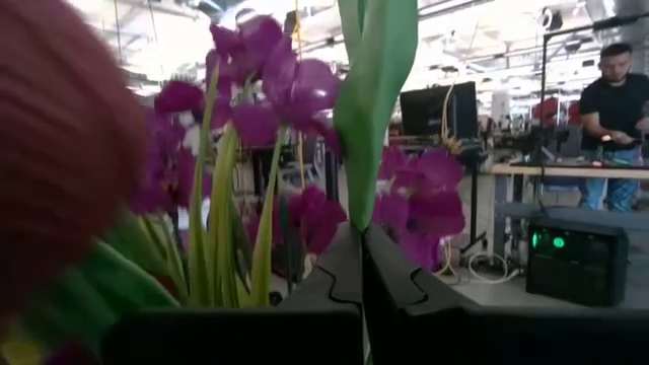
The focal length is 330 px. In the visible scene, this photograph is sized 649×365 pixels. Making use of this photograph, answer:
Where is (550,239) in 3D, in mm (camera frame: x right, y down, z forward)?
(1600, 406, 2333)

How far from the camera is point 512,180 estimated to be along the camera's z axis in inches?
111.61

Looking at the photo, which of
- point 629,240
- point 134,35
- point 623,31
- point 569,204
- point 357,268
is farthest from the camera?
point 134,35

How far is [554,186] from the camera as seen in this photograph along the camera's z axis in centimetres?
272.8

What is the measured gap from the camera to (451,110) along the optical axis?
287.5 centimetres

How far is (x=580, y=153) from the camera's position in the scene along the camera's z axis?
2.674 metres

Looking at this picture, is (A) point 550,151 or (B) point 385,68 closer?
(B) point 385,68

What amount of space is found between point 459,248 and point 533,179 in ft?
2.936

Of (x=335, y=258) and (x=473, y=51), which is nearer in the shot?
(x=335, y=258)

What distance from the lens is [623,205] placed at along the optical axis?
8.269 feet

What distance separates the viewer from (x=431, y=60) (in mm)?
4692

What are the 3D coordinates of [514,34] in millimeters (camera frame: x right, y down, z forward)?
(2388, -1898, 4141)

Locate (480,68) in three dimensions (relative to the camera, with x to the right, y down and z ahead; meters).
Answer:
(2.041, -1.541, 4.353)

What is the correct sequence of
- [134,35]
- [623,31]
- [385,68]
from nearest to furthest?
[385,68] < [623,31] < [134,35]

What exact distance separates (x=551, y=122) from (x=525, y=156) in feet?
1.292

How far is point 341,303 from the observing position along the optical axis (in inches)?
2.28

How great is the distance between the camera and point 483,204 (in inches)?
118.57

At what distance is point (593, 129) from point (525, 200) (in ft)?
2.366

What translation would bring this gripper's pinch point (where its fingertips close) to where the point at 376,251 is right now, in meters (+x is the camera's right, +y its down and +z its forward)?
(0.002, -0.001, -0.026)

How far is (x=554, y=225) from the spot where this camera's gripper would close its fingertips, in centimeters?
274.0

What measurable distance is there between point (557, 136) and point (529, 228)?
1089mm

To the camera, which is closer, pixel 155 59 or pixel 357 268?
pixel 357 268

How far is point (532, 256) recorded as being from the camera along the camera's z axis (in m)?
2.408

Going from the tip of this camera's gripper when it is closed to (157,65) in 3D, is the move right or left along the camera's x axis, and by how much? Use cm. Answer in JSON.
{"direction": "left", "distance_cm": 216.9}

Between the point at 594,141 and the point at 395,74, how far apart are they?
10.367 ft

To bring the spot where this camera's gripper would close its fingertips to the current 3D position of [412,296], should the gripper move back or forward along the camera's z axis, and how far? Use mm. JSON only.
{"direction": "back", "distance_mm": 47}

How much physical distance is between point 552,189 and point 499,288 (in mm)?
986
